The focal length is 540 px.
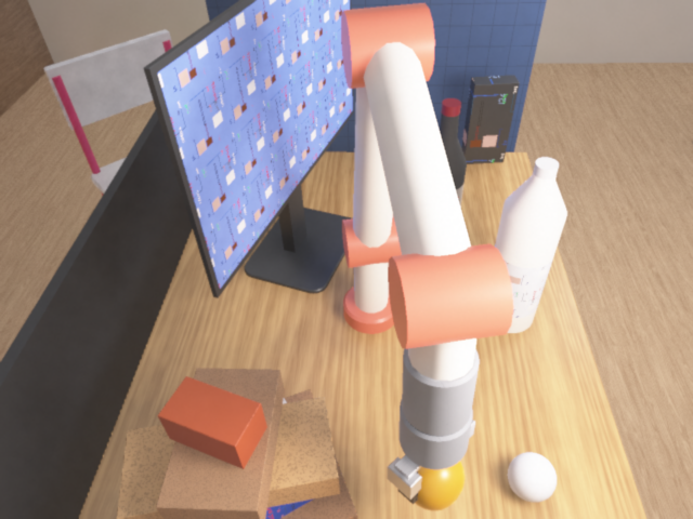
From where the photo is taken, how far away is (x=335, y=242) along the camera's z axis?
3.532ft

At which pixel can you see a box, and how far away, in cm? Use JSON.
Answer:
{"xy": [218, 479], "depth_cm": 56.0}

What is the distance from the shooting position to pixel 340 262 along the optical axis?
3.430 feet

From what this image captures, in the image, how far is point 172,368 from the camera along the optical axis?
88.6 cm

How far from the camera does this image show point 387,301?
36.27 inches

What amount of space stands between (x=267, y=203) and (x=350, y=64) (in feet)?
1.27

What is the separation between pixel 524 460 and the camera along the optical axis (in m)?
0.70

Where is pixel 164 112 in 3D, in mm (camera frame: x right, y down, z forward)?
(-197, -158, 585)

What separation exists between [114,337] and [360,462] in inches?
20.85

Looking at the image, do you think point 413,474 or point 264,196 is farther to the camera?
point 264,196

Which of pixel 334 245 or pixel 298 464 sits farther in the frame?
pixel 334 245

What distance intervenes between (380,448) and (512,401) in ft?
0.71

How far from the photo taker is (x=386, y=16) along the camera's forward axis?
50.9 cm

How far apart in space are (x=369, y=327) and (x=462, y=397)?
444 millimetres

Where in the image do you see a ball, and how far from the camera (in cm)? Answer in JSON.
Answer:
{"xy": [532, 477], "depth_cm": 68.1}

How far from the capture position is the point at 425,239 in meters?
0.42

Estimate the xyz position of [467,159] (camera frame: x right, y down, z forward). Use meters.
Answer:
(0.281, -0.233, 1.261)

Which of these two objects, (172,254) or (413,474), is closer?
(413,474)

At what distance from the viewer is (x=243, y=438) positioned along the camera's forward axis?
54.4 cm
